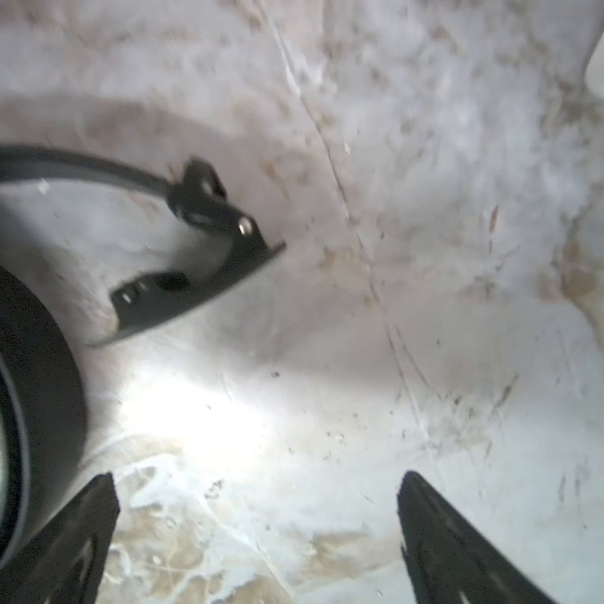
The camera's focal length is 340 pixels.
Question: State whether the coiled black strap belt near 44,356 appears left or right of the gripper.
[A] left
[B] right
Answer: A

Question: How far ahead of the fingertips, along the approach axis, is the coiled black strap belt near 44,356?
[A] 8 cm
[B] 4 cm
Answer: B

